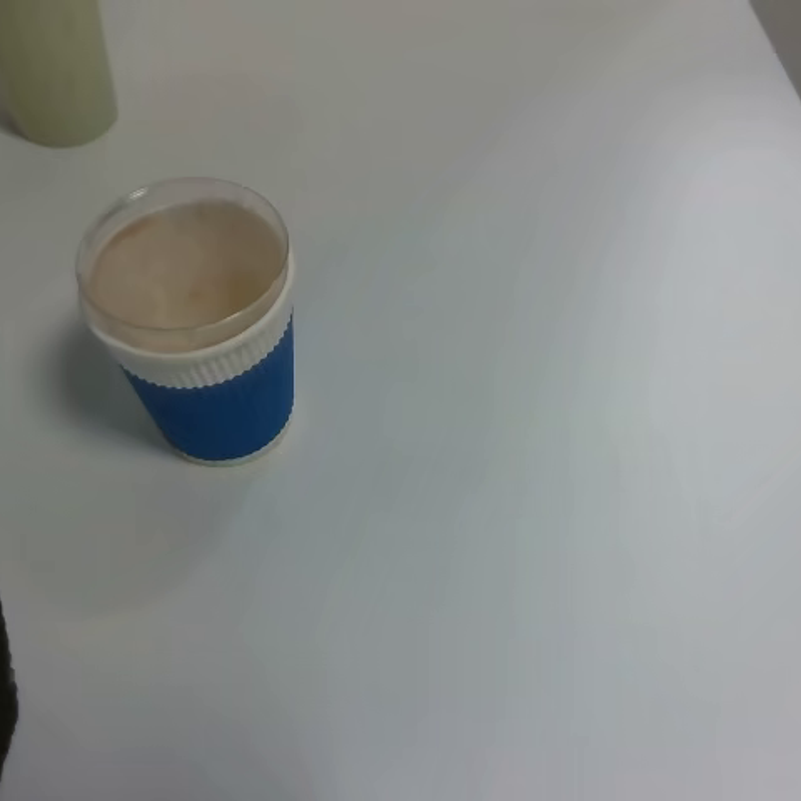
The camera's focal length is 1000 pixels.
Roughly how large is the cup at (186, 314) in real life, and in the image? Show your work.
Actual size ≈ 10.6 cm
Opposite edges: (186, 179), (186, 456)
Size in pixels = 456 − 179 = 277 px
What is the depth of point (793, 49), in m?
0.68
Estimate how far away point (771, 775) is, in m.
0.32
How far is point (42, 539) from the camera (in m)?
0.38
